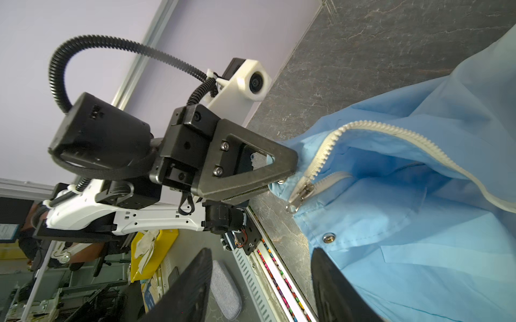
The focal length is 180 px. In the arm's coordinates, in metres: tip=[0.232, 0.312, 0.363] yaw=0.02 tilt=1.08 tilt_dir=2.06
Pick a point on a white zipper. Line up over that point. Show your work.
White zipper: pixel (303, 190)
Spot straight below the gripper: (380, 249)
Offset right in the picture ≈ 0.013 m, after correcting for the viewing angle (in raw pixels, the point is left of the landing spot)
Offset up in the picture ≈ 0.039 m
Picture right, in the arm's axes = (cos(yaw), sin(yaw)) = (cos(0.02), sin(0.02)) = (1.000, 0.020)
Picture up, in the arm's axes = (-sin(yaw), cos(yaw)) = (-0.020, 1.000)
Move = offset right × picture right + offset up × picture up = 0.013 × (1.000, 0.020) + 0.039 × (-0.020, 1.000) = (0.012, 0.039) m
New position = tip + move = (0.232, 0.312) + (0.012, 0.039) = (0.244, 0.351) m
Distance to move = √(0.012² + 0.039²) = 0.041 m
Lined up already (within 0.02 m)? 0.041 ≥ 0.02, so no
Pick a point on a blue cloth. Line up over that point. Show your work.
Blue cloth: pixel (414, 276)
Spot straight below the gripper: (380, 249)
Offset right in the picture ≈ 0.041 m
Offset up in the picture ≈ -0.036 m
Picture right, in the arm's axes = (cos(yaw), sin(yaw)) = (cos(0.02), sin(0.02)) = (1.000, 0.020)
Picture up, in the arm's axes = (-sin(yaw), cos(yaw)) = (-0.020, 1.000)
Move = offset right × picture right + offset up × picture up = 0.041 × (1.000, 0.020) + (-0.036) × (-0.020, 1.000) = (0.042, -0.035) m
New position = tip + move = (0.232, 0.312) + (0.042, -0.035) = (0.274, 0.277) m
Distance to move = √(0.042² + (-0.035)²) = 0.055 m
Lined up already (within 0.02 m)? 0.055 ≥ 0.02, so no
